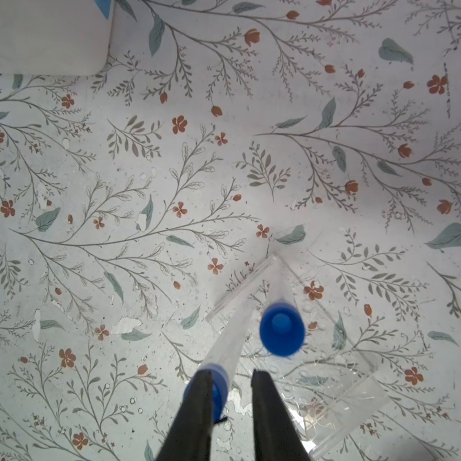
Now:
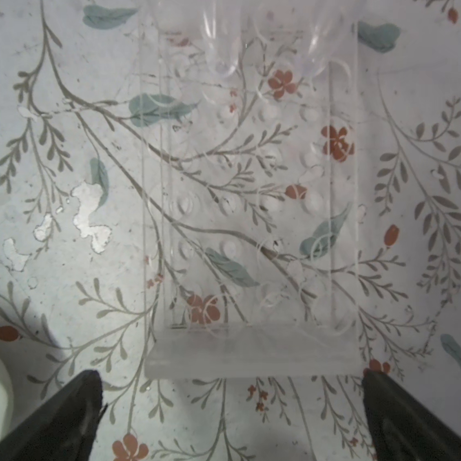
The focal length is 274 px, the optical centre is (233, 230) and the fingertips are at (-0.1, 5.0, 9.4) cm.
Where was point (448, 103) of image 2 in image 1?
[346, 235]
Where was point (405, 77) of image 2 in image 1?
[320, 241]
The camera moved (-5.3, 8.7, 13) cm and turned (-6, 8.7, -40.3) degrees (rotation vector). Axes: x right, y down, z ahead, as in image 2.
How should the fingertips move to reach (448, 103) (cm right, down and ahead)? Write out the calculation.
Same point in image 1: (346, 235)
Lens distortion: small
Corrected for the turn = (346, 235) rotated by (6, -8.7, 40.3) degrees = (284, 263)
Disparity in x = 284 - 448 = -164 px
Pixels from centre = 284 - 233 = 51 px
Depth = (focal length × move right - pixels from centre × move ahead) / disparity = (274 × (-5.3) - 51 × 13) / (-164) = (-1452.2 - 663) / (-164) = -2115.2 / (-164) = 12.9 cm
Right of the camera ≈ 10.2 cm
Down from the camera ≈ -5.6 cm
Offset = (right, down, depth) - fingertips = (10.2, -5.6, 12.9) - (-0.1, 5.0, 9.4) = (10.3, -10.6, 3.5) cm
Between the fingers? no
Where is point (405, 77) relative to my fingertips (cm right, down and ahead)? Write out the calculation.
Same point in image 1: (320, 241)
Lens distortion: small
Corrected for the turn = (320, 241) rotated by (6, -8.7, 40.3) degrees = (262, 252)
Disparity in y = 252 - 77 = 175 px
Pixels from centre = 252 - 230 = 22 px
Depth = (focal length × move down - pixels from centre × move ahead) / disparity = (274 × 8.7 - 22 × 13) / 175 = (2383.8 - 286) / 175 = 2097.8 / 175 = 12.0 cm
Right of the camera ≈ 7.6 cm
Down from the camera ≈ -6.3 cm
Offset = (right, down, depth) - fingertips = (7.6, -6.3, 12.0) - (-0.1, 5.0, 9.4) = (7.7, -11.3, 2.6) cm
Between the fingers? no
